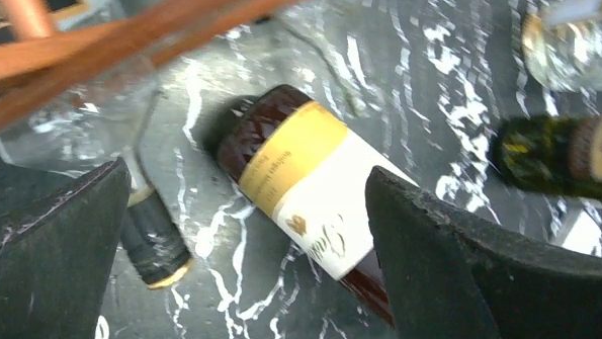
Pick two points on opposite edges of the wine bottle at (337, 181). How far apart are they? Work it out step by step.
Actual span ≈ 7.1 cm
Opposite edges: (289, 236), (369, 146)
Apparent span = √((369 - 289)² + (236 - 146)²) = 120 px
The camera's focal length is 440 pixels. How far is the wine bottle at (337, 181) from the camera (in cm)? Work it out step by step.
Depth = focal length × actual span / apparent span = 440 × 7.1 / 120 = 26.0 cm
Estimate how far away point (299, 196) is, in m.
0.248
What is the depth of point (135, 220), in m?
0.209
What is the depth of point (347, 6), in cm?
35.4
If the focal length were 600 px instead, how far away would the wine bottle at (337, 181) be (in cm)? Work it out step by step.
Depth = focal length × actual span / apparent span = 600 × 7.1 / 120 = 35.5 cm
